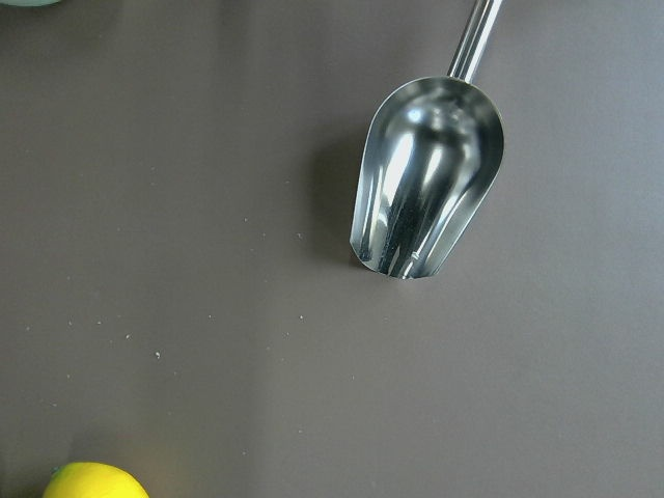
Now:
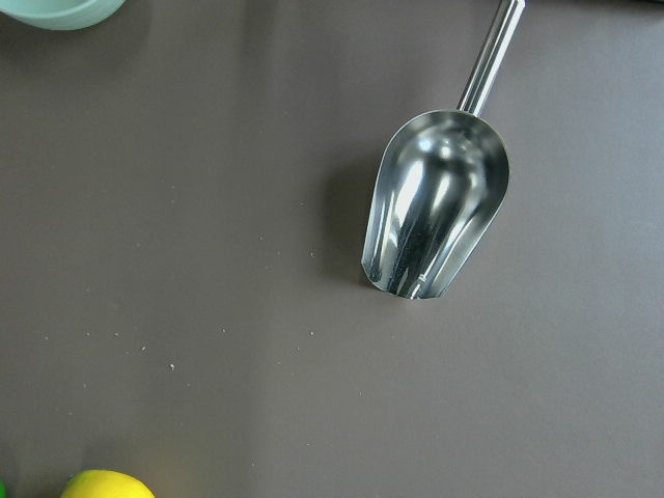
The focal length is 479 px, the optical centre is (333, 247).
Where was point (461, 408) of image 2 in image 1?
[458, 390]
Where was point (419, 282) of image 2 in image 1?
[412, 260]
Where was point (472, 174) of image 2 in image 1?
[465, 145]
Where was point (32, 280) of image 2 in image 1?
[10, 269]
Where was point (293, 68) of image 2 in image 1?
[274, 39]
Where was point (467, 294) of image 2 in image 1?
[462, 272]
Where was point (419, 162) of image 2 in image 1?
[409, 134]
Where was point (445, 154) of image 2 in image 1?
[436, 124]
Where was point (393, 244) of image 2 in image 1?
[383, 222]
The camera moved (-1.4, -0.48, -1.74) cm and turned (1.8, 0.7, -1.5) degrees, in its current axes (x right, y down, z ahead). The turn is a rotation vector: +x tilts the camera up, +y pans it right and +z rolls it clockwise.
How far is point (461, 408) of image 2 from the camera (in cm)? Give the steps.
Same point in image 1: (458, 390)
Lens distortion: small
Without the rotation = (458, 390) rotated by (-1.8, -0.7, 1.5) degrees = (449, 409)
Shift in x = 449 - 461 = -12 px
Pixels from centre = 449 - 333 = 116 px
Depth = (focal length * move right - pixels from centre * move ahead) / shift = (479 * (-1.4) - 116 * (-1.74)) / (-12) = (-670.6 - (-201.84)) / (-12) = -468.76 / (-12) = 39.1 cm
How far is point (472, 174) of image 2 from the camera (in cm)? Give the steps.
Same point in image 1: (465, 145)
Lens distortion: small
Without the rotation = (465, 145) rotated by (-1.8, -0.7, 1.5) degrees = (460, 164)
Shift in x = 460 - 472 = -12 px
Pixels from centre = 460 - 333 = 127 px
Depth = (focal length * move right - pixels from centre * move ahead) / shift = (479 * (-1.4) - 127 * (-1.74)) / (-12) = (-670.6 - (-220.98)) / (-12) = -449.62 / (-12) = 37.5 cm
